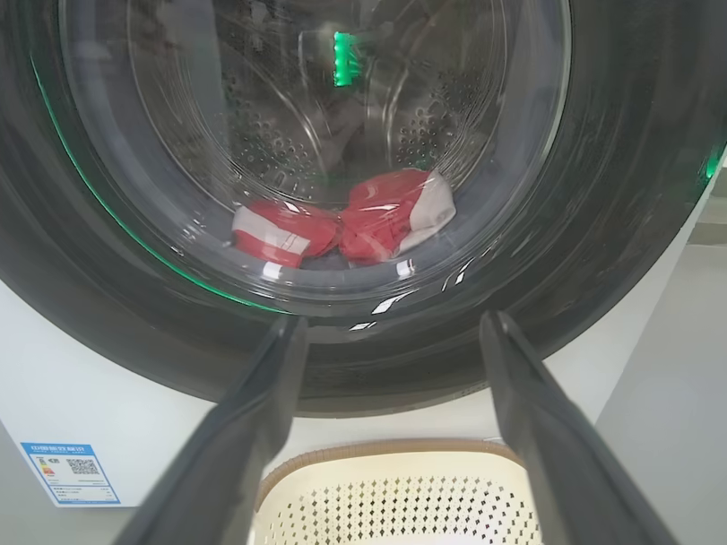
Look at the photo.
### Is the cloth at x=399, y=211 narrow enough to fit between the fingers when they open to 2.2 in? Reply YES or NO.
NO

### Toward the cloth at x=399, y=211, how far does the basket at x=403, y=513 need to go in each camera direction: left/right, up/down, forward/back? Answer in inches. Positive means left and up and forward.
0.2, 12.8, -4.3

